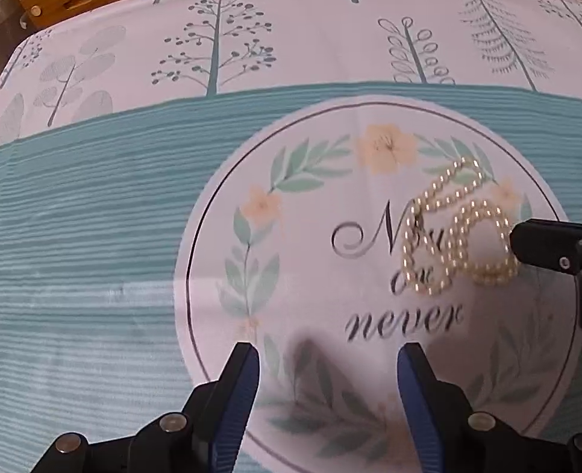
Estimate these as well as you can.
Between point x=249, y=37 and the tablecloth near x=68, y=232, which is at greater depth? It may not be in the frame, in which case answer skip.
point x=249, y=37

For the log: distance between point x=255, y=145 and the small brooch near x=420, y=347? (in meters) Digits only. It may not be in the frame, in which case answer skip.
skip

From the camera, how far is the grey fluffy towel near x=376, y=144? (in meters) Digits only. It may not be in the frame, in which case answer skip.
skip

